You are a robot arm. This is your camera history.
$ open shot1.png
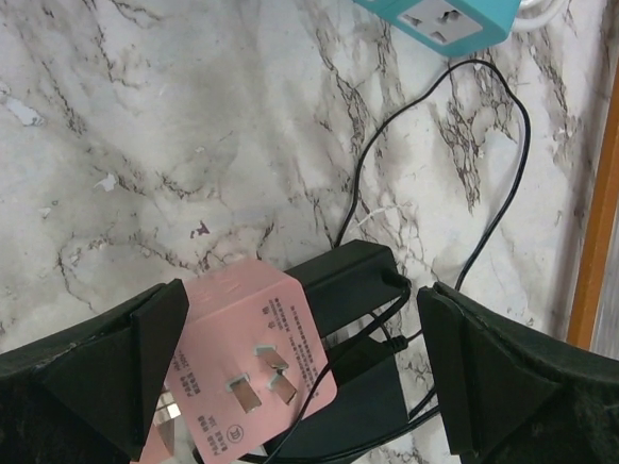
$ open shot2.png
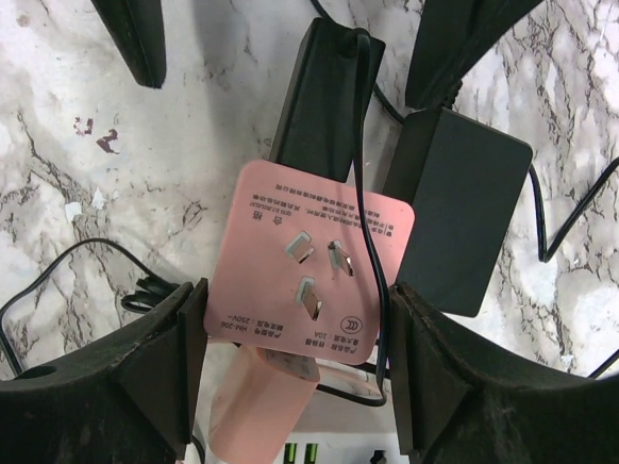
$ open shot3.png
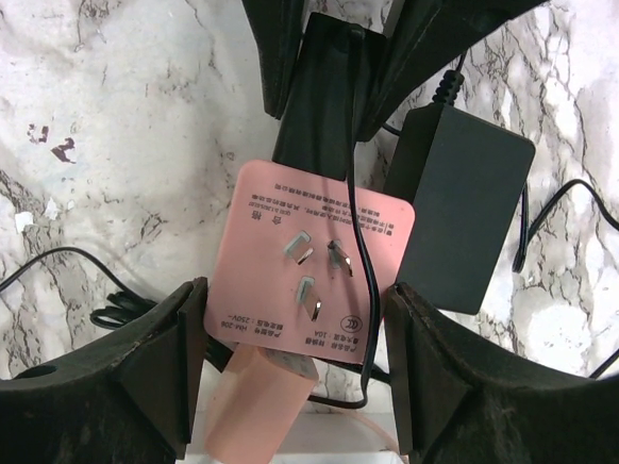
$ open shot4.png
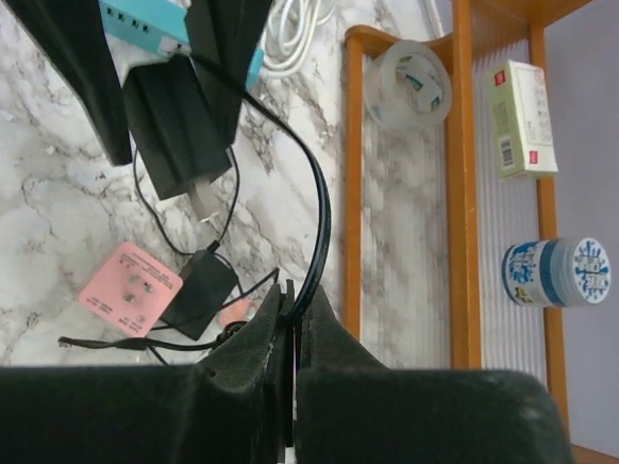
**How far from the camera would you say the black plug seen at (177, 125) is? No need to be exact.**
16 cm

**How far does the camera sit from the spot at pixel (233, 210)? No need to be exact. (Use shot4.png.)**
44 cm

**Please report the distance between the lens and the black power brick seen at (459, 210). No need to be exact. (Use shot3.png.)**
15 cm

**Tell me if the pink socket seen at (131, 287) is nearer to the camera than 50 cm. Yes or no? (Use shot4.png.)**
Yes

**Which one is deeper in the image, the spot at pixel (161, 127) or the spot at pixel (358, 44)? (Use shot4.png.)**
The spot at pixel (358, 44)

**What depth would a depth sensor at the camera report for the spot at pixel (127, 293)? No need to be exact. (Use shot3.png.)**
19 cm

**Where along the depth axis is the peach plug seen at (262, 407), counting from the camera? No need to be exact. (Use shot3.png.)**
15 cm

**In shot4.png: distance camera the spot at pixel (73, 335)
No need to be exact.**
37 cm

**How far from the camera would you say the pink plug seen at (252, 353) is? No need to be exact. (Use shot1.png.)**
16 cm

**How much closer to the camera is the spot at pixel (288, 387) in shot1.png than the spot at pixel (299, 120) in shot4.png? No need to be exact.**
34 cm

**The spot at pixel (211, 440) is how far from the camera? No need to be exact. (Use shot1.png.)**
16 cm

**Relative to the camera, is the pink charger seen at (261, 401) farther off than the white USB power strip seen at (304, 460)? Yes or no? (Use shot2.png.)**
No

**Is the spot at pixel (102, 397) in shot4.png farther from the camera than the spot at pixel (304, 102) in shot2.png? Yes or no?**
No

